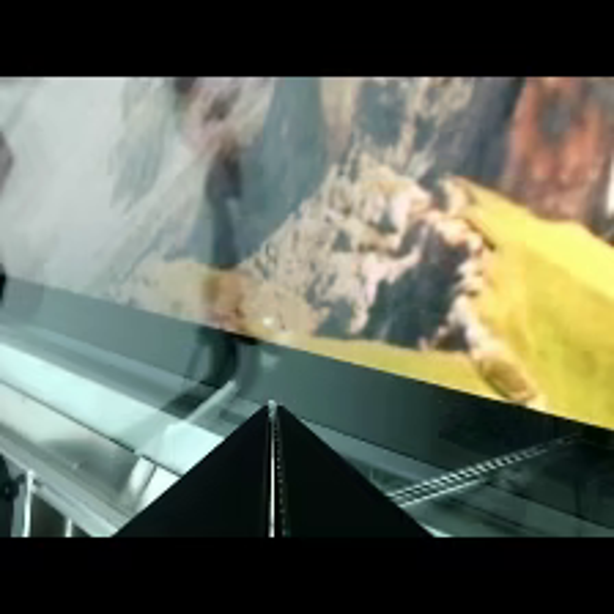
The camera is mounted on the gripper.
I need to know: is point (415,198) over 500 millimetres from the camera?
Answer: no
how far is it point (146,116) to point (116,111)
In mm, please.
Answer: roughly 48 millimetres
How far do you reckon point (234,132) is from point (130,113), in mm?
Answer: roughly 140 millimetres
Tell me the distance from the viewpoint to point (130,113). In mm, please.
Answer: roughly 533 millimetres
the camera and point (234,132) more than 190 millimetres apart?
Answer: yes
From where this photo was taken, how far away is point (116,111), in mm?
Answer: roughly 548 millimetres
